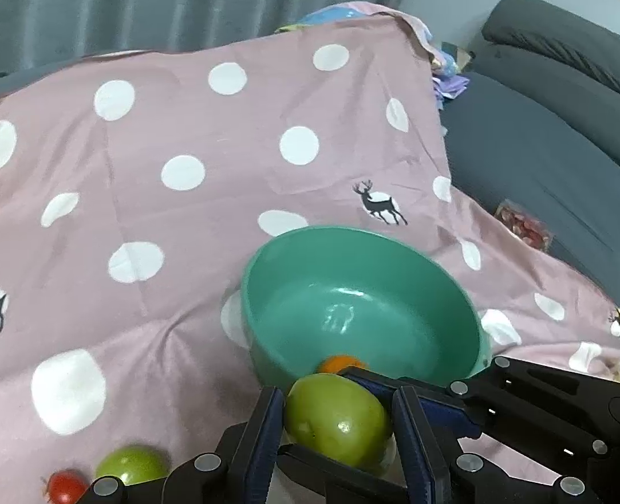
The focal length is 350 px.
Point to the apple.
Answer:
[342, 421]

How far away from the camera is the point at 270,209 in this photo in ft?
1.640

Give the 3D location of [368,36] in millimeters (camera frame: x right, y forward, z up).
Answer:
(103, 591, 426)

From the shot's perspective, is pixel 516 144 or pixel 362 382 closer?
pixel 362 382

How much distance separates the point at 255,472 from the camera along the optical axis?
72 mm

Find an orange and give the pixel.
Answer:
[340,363]

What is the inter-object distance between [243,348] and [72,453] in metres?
0.178

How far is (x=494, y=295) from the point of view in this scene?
18.96 inches

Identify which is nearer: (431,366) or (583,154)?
(431,366)

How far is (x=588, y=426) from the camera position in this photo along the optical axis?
87 mm

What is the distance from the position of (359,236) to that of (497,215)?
0.400 meters

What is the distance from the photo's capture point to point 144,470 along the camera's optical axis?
17.5 centimetres

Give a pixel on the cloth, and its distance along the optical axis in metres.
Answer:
[142, 143], 0.491 metres

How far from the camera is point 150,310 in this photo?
0.316m

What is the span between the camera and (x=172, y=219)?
43.9 centimetres

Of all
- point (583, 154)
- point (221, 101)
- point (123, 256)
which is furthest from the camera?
point (583, 154)

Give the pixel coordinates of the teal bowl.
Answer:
[371, 280]

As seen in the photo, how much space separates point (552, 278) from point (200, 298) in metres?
0.595

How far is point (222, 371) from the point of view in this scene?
25.7 centimetres

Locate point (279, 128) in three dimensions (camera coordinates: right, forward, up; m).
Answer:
(-0.054, 0.581, 0.213)

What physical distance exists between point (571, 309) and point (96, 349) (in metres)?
0.705
